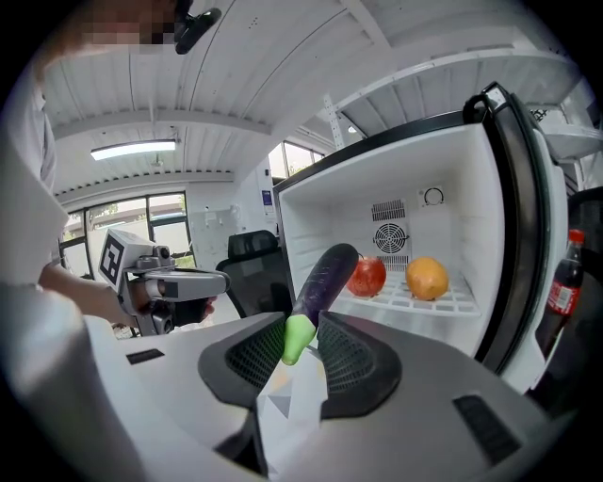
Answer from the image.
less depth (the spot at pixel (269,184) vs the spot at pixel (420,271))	The spot at pixel (420,271).
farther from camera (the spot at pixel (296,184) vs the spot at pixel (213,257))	The spot at pixel (213,257).
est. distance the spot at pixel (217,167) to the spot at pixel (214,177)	0.3m.
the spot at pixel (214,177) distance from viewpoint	3.0m.
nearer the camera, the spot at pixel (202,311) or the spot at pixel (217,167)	The spot at pixel (202,311).
